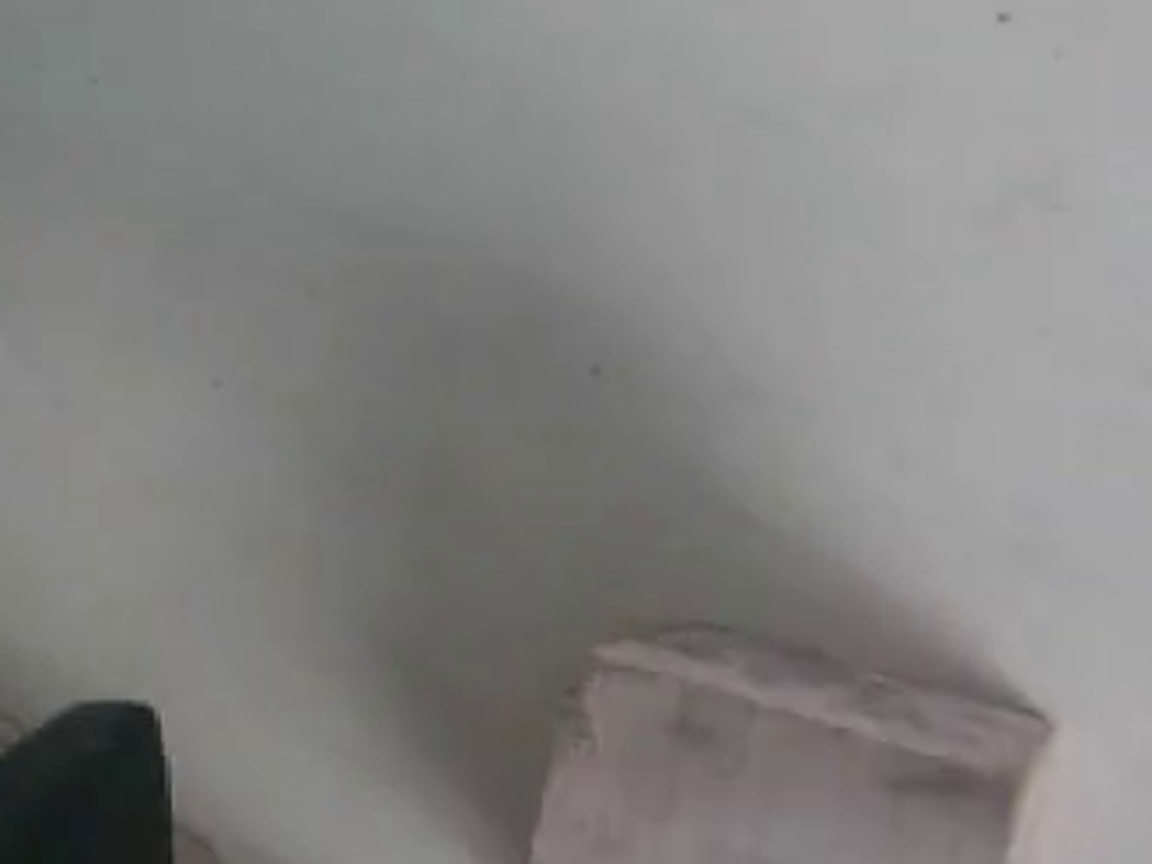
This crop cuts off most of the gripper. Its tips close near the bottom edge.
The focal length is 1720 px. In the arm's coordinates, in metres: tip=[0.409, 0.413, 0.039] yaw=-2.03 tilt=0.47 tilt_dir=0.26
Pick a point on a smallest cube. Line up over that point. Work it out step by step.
Smallest cube: pixel (779, 830)
Going straight down, the gripper lands at: (779, 785)
Gap right in the picture: about 0.000 m
Gap up in the picture: about -0.003 m
Picture right, in the arm's axes = (cos(yaw), sin(yaw)) = (cos(-2.03), sin(-2.03)) = (-0.443, -0.896)
Picture up, in the arm's axes = (-sin(yaw), cos(yaw)) = (0.896, -0.443)
Move = gap right * picture right + gap up * picture up = 0.000 * (-0.443, -0.896) + (-0.003) * (0.896, -0.443) = (-0.003, 0.001) m
Target = tip + move = (0.409, 0.413) + (-0.003, 0.001) = (0.406, 0.414) m
Length of the move = sqrt((-0.003)^2 + 0.001^2) = 0.003 m
Lined up before the move (within 0.02 m)? 0.003 < 0.02, so yes
